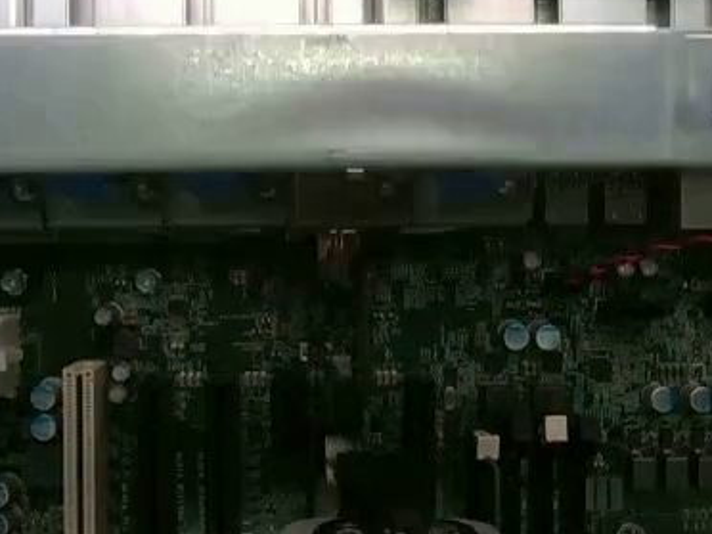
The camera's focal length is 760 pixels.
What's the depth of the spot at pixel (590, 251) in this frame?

The spot at pixel (590, 251) sits about 23.4 centimeters away.

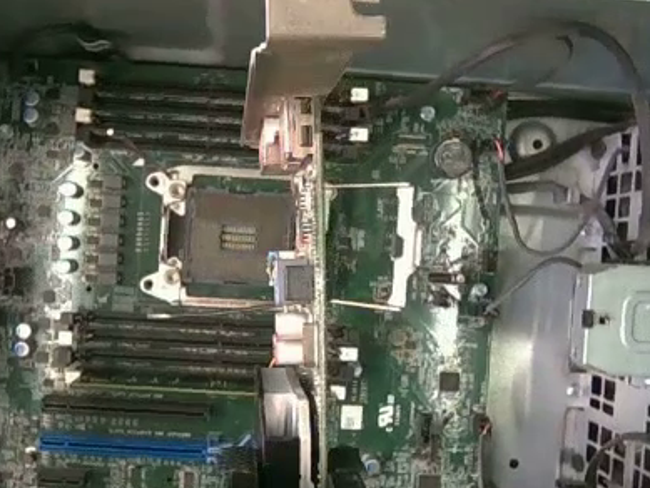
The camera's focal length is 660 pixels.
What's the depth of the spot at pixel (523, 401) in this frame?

The spot at pixel (523, 401) sits about 38.9 centimeters away.

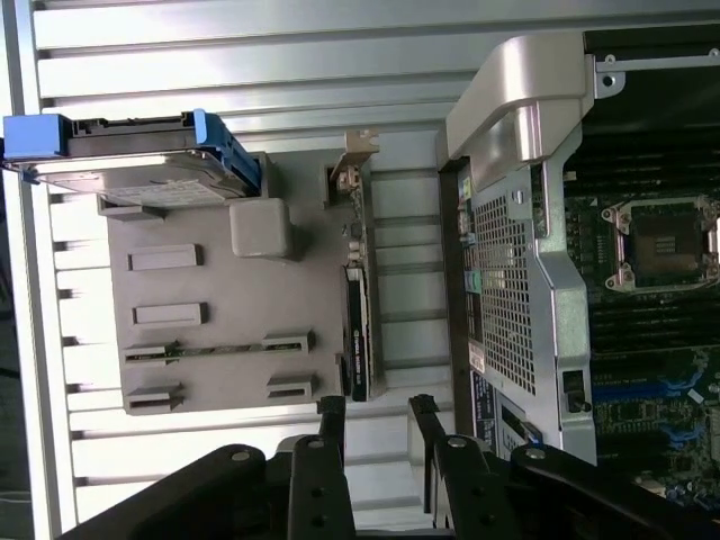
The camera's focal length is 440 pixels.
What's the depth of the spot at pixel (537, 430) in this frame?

The spot at pixel (537, 430) sits about 23.2 centimeters away.

